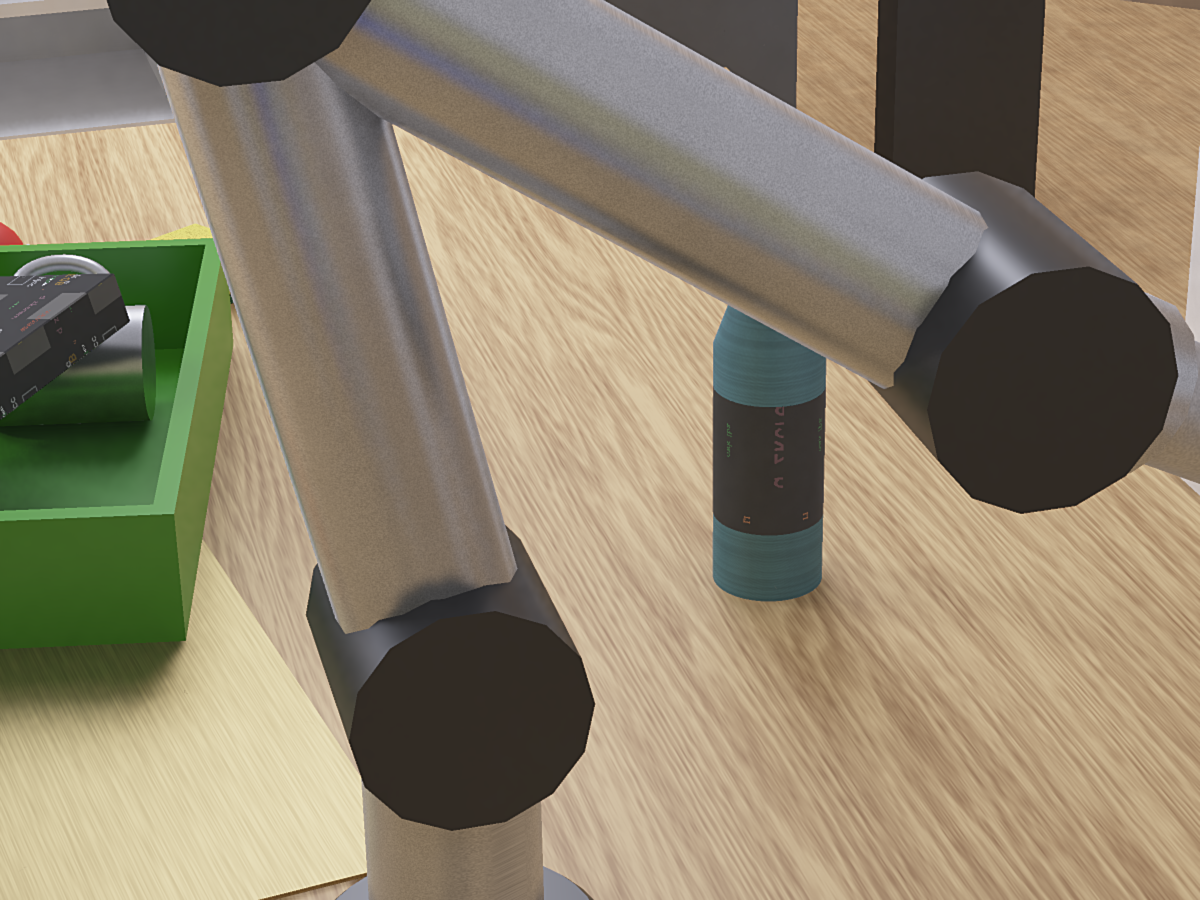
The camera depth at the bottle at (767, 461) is 142.3cm.
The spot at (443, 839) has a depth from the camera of 106.8cm.
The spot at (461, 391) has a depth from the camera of 101.4cm.
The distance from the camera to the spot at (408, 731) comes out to 102.3cm.
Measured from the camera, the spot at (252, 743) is 133.1cm away.
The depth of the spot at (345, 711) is 102.7cm.
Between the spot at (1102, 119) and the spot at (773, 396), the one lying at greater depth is the spot at (1102, 119).
